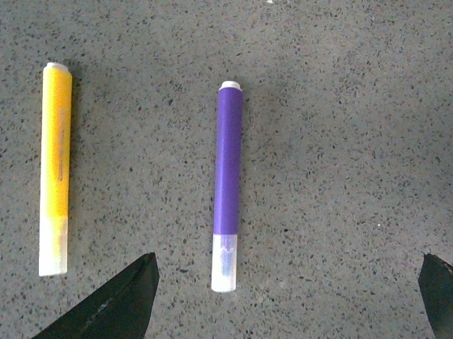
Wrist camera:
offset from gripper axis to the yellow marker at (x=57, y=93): Left 13.1 cm, then up 2.7 cm
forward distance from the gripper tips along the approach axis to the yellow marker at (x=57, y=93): 12.7 cm
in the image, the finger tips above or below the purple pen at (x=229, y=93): Below
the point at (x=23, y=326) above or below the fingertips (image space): Below
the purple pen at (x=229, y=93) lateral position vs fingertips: Left 2.5 cm
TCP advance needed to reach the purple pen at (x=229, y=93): 13.2 cm
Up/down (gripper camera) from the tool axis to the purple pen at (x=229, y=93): Up
